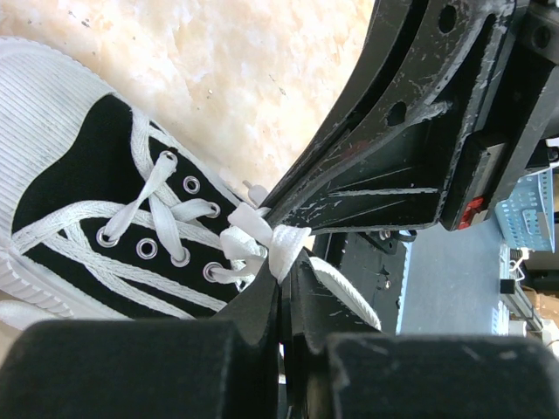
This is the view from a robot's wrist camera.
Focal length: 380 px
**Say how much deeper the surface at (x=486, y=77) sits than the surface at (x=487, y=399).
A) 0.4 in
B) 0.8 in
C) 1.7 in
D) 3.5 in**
D) 3.5 in

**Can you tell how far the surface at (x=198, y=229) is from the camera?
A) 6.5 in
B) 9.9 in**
A) 6.5 in

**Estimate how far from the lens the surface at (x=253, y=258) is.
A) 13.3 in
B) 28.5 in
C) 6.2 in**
C) 6.2 in

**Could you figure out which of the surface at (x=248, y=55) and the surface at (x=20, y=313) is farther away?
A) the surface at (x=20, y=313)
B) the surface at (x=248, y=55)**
B) the surface at (x=248, y=55)

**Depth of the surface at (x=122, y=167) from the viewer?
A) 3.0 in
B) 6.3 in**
B) 6.3 in

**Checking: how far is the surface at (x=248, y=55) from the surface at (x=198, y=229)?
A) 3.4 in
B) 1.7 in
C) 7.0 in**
C) 7.0 in

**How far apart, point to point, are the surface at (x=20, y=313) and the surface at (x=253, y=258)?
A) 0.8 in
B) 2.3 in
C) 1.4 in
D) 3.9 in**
D) 3.9 in

